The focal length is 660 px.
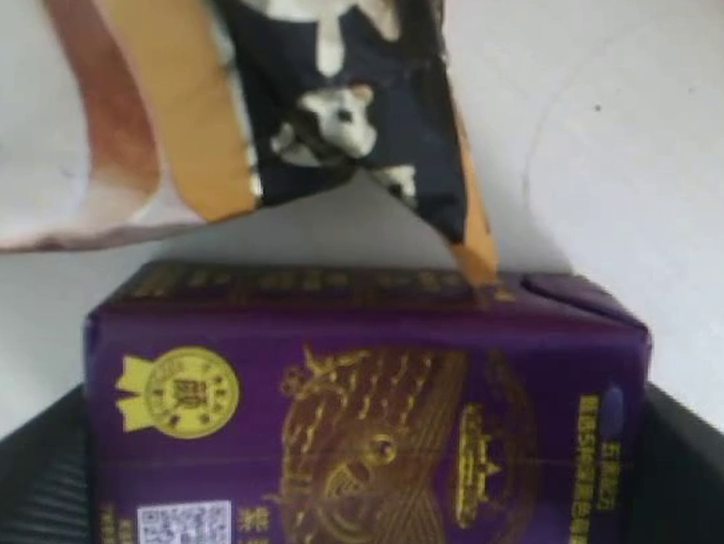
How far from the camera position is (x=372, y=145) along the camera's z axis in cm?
8.7

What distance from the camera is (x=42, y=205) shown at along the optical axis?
0.295ft

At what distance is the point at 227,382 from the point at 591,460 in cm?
5.4

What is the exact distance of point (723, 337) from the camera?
0.434ft

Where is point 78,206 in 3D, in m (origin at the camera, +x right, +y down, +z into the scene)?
(-0.039, -0.009, 0.092)

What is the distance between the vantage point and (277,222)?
12.6cm

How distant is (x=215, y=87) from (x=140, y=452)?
51 mm

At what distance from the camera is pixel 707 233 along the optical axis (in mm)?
127

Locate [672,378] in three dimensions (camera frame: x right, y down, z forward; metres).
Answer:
(0.063, 0.021, 0.134)

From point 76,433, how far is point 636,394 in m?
0.079

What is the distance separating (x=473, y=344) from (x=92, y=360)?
0.172ft

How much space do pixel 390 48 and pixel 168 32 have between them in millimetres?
27

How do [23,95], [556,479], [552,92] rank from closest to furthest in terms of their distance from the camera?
[23,95] → [556,479] → [552,92]

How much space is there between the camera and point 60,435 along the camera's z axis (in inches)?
3.55

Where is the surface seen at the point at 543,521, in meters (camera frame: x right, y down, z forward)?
(0.027, 0.037, 0.100)

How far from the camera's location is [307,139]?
0.297 ft

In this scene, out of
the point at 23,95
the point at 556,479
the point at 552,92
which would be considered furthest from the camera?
the point at 552,92

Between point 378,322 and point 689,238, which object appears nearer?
point 378,322

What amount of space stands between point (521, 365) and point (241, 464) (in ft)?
0.138

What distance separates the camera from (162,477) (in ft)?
0.310

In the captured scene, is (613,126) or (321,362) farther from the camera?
(613,126)

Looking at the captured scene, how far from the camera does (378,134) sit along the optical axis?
0.086 metres

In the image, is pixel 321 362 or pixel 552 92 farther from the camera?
pixel 552 92
